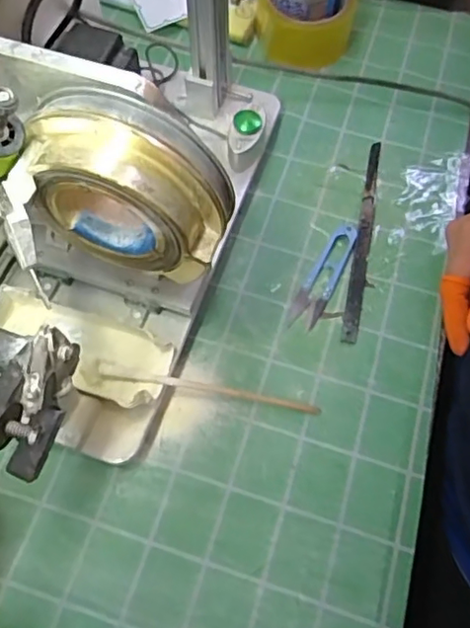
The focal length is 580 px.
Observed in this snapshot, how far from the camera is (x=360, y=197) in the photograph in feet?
1.645

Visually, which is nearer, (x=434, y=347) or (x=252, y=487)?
(x=252, y=487)

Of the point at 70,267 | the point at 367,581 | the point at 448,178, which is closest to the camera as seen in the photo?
the point at 367,581

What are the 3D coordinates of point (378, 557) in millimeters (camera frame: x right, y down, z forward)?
(93, 157, 389)

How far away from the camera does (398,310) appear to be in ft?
1.512

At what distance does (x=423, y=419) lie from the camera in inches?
16.71

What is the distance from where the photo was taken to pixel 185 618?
375 millimetres

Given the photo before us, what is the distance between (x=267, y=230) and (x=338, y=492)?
214 mm

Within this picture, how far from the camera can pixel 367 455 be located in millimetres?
415

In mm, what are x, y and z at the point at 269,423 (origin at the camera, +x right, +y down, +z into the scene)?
(25, 78, 425)

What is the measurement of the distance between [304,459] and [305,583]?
0.248 ft

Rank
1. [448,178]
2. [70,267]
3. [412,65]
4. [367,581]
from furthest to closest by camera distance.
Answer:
[412,65], [448,178], [70,267], [367,581]

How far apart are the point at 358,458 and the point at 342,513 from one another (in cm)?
3.9

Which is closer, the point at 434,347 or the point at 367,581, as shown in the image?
the point at 367,581

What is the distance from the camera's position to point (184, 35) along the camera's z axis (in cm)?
59.4

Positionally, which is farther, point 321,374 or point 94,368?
point 321,374

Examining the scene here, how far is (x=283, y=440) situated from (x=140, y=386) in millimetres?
107

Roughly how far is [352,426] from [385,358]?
59 millimetres

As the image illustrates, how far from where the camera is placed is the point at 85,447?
39.6 centimetres

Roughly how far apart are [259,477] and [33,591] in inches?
6.16

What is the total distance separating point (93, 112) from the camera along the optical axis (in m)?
0.280

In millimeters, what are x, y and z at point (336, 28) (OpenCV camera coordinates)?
(97, -274, 539)

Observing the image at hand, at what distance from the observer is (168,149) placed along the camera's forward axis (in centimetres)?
28.3
